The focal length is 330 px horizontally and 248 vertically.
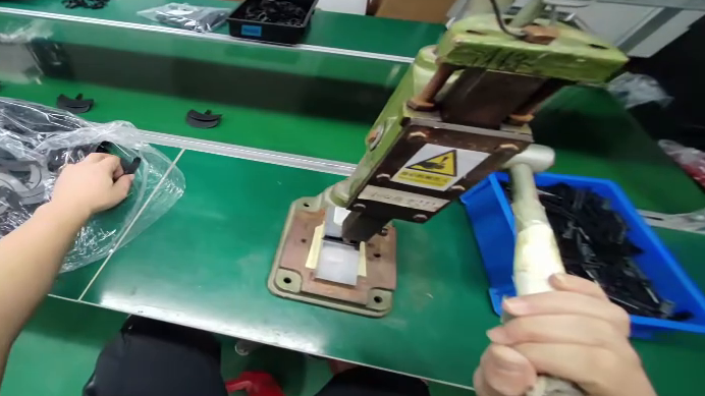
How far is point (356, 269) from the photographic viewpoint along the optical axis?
455 mm

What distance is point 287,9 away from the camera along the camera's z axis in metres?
1.164

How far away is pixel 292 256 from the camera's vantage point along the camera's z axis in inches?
17.93

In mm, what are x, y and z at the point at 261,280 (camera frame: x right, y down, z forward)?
(-126, 160, 449)

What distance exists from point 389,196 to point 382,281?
21.4 cm

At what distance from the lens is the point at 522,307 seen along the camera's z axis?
259 millimetres

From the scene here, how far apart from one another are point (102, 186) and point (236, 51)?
0.975m

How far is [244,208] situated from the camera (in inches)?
21.00

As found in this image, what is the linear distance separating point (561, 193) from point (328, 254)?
487 millimetres

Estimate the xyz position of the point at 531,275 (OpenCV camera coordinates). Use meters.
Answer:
(0.119, 0.075, 0.288)

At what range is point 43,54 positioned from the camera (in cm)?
157.1

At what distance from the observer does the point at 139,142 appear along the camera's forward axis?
0.448 m

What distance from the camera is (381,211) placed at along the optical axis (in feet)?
1.176

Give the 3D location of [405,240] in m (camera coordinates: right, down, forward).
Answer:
(0.082, 0.099, 0.620)

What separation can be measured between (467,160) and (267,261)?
32.6 cm

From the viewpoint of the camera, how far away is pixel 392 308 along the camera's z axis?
500 millimetres

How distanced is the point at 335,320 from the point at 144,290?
264 mm
